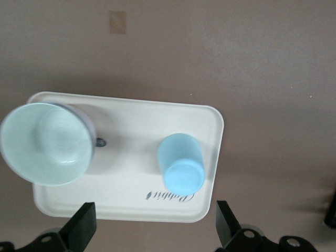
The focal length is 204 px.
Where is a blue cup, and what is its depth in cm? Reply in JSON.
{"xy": [181, 162], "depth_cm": 25.8}
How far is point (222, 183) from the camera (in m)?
0.37
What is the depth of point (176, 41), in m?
0.30
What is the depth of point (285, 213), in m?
0.39
